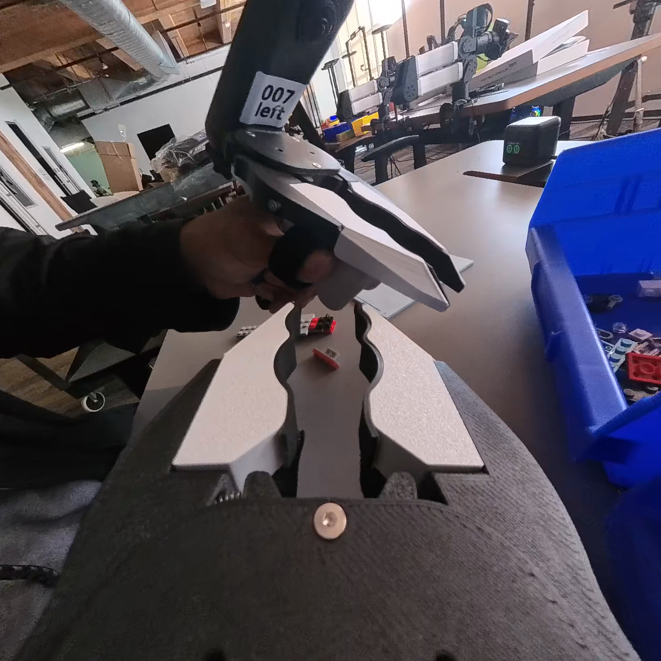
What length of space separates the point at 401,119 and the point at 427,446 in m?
1.76

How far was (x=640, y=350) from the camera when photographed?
17.0 centimetres

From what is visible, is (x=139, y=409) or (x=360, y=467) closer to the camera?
(x=360, y=467)

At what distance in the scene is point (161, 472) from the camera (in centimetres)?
6.1

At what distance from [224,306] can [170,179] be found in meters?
1.90

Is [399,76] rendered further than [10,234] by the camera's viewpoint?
Yes

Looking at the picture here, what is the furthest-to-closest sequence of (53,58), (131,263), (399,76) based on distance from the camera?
(53,58) → (399,76) → (131,263)

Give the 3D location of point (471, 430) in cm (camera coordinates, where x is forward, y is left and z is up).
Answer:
(7.2, -3.7, -2.6)

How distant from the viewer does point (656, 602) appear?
0.08 m

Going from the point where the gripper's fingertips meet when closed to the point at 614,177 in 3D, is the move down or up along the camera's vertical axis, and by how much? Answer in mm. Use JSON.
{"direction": "up", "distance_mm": 95}

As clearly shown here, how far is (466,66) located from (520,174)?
979mm

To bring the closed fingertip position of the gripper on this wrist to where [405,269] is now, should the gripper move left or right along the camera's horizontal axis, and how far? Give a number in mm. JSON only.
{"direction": "right", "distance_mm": 38}

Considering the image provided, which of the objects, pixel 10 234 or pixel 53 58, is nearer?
pixel 10 234

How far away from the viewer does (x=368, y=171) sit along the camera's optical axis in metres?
4.45

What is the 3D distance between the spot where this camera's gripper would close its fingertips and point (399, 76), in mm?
1306

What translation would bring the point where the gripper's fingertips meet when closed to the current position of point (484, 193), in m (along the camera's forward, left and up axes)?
(0.284, -0.244, 0.201)

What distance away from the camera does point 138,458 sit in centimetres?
6.3

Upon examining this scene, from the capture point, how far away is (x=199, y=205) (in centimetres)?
199.3

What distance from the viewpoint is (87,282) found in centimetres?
22.2

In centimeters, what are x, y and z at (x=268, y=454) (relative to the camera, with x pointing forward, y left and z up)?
(6.9, 1.5, -3.1)

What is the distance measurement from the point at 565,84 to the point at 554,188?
124.1 centimetres

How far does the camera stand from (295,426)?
0.08 meters

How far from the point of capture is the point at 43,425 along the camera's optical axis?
0.720ft

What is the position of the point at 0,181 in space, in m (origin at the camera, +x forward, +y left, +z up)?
(3.759, 4.473, 2.014)

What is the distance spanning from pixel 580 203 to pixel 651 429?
0.645ft

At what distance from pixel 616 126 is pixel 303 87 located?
3.45 metres

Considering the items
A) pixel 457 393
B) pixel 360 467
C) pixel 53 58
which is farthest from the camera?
pixel 53 58
